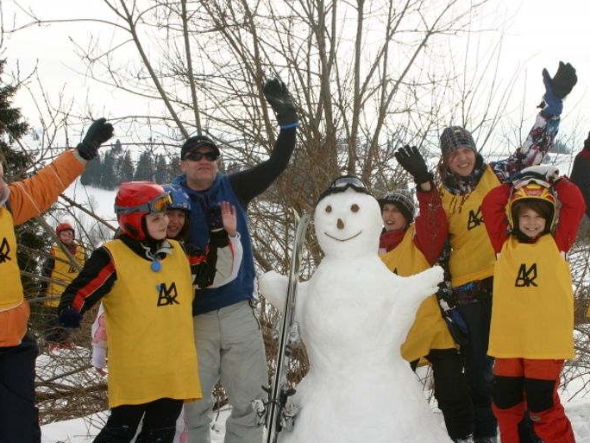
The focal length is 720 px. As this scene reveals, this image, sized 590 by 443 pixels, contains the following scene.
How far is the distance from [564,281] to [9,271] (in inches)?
99.1

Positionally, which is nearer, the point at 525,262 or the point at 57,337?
the point at 525,262

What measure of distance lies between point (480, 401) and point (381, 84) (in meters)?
2.78

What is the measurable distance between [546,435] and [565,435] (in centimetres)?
9

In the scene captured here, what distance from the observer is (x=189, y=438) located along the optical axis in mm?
3771

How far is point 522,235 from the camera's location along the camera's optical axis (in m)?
3.44

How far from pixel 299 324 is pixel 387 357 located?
1.66ft

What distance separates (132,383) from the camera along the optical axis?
3.29 meters

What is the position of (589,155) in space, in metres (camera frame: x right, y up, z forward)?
(1.60, 0.36, 3.84)

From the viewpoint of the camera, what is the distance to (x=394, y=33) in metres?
5.64

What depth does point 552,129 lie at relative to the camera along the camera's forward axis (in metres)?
3.96

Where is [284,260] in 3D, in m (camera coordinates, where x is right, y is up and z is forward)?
(-0.08, -0.29, 5.50)

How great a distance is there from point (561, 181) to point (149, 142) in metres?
3.08

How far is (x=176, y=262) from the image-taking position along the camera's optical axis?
11.5 ft

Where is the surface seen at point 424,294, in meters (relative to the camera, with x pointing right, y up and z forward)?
(0.66, -0.37, 3.63)

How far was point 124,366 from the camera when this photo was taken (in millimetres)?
3314

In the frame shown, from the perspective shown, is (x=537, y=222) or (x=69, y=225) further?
(x=69, y=225)

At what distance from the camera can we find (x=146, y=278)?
134 inches

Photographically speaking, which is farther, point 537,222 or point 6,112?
point 6,112

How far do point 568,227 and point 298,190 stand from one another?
2.25 metres

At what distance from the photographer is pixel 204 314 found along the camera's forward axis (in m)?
3.74
